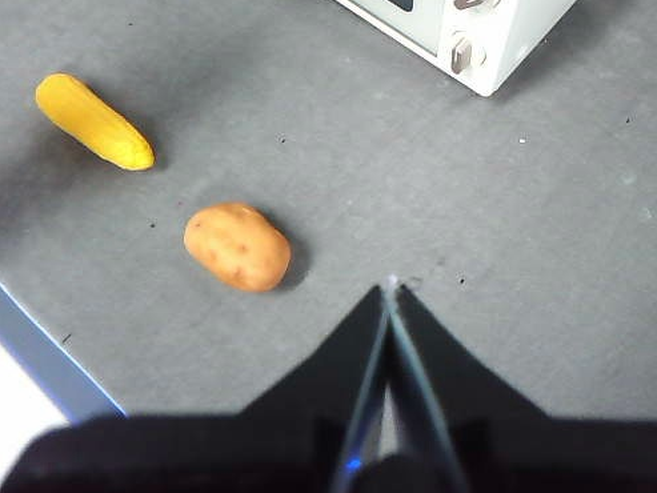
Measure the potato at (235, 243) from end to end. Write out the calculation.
Physical span ≈ 8.9 cm
Opposite edges: (200, 210), (277, 283)
Span in the image = √((277 - 200)² + (283 - 210)²) = 106 px
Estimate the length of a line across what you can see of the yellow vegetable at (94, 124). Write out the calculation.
Physical span ≈ 4.0 cm
Opposite edges: (80, 142), (110, 107)
Span in the image = √((110 - 80)² + (142 - 107)²) = 46 px
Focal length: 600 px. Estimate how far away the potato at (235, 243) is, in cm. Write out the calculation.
Depth = focal length · physical span / span in the image = 600 · 8.9 / 106 = 50.4 cm
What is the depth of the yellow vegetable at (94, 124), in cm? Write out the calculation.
Depth = focal length · physical span / span in the image = 600 · 4.0 / 46 = 52.2 cm
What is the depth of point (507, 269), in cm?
53.1
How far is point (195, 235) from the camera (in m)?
0.490
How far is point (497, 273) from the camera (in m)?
0.529
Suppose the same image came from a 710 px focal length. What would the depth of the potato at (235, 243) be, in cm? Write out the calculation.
Depth = focal length · physical span / span in the image = 710 · 8.9 / 106 = 59.6 cm
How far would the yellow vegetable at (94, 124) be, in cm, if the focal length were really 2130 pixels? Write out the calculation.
Depth = focal length · physical span / span in the image = 2130 · 4.0 / 46 = 185.2 cm
